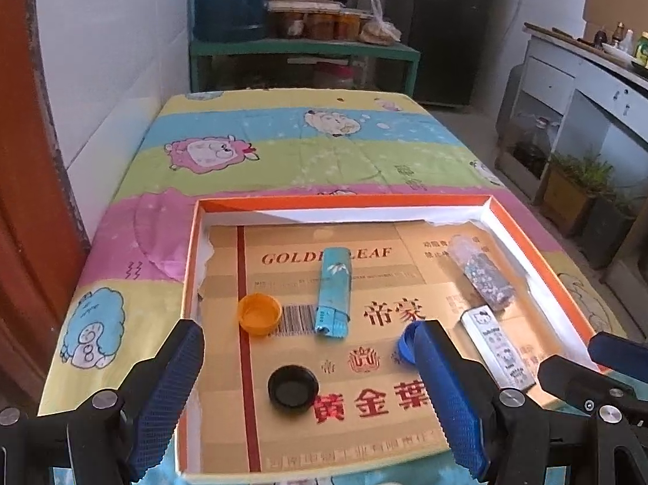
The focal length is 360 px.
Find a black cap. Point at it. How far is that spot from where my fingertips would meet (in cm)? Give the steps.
Where the fingertips would meet: at (310, 324), depth ≈ 13.1 cm
Black cap: at (293, 387), depth ≈ 20.4 cm
Ahead = object depth - fingertip depth = 20.4 - 13.1 = 7.3 cm
Right of the fingertips ≈ -1.1 cm
Down from the fingertips ≈ 6.1 cm
Straight-line distance = √(ahead² + right² + down²) = √(7.3² + (-1.1)² + 6.1²) = 9.6 cm
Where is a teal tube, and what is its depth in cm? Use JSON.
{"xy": [333, 291], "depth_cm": 25.9}
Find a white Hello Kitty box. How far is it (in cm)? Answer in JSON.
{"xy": [497, 347], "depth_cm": 22.9}
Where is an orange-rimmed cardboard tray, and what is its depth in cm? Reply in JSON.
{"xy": [191, 273], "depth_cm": 25.1}
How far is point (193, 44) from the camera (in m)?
1.033
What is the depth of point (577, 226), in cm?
118.2
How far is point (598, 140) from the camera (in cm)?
123.0
